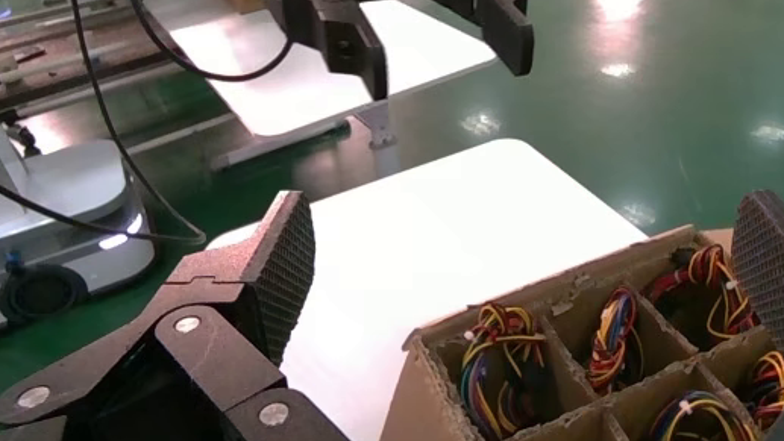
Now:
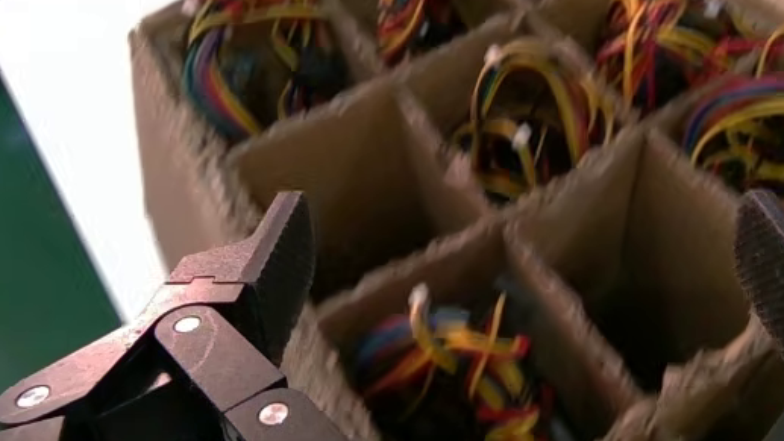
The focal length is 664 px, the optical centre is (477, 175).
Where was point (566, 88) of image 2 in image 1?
[734, 431]
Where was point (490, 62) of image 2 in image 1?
[684, 410]
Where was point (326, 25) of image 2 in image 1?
[542, 344]
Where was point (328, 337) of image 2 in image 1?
out of view
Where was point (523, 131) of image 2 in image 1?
out of view
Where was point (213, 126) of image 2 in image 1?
[475, 424]
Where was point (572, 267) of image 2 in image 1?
out of view
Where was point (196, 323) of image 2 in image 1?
on the gripper
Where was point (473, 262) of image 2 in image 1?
out of view
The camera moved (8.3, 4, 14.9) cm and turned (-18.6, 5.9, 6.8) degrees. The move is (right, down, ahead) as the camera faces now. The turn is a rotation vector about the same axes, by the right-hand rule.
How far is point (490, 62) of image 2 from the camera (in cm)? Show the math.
Match in image 1: (684, 410)
Lens distortion: small
With the camera's turn undone = (684, 410) rotated by (18.6, -5.9, -6.8) degrees = (614, 163)
Shift in x = 614 - 490 = 124 px
Pixels from centre = 614 - 477 = 137 px
Depth = (focal length * move right - pixels from centre * move ahead) / shift = (664 * 8.3 - 137 * 14.9) / 124 = (5511.2 - 2041.3) / 124 = 3469.9 / 124 = 28.0 cm
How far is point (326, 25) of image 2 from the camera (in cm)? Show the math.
Match in image 1: (542, 344)
Lens distortion: small
With the camera's turn undone = (542, 344) rotated by (18.6, -5.9, -6.8) degrees = (478, 120)
Shift in x = 478 - 326 = 152 px
Pixels from centre = 478 - 477 = 1 px
Depth = (focal length * move right - pixels from centre * move ahead) / shift = (664 * 8.3 - 1 * 14.9) / 152 = (5511.2 - 14.9) / 152 = 5496.3 / 152 = 36.2 cm
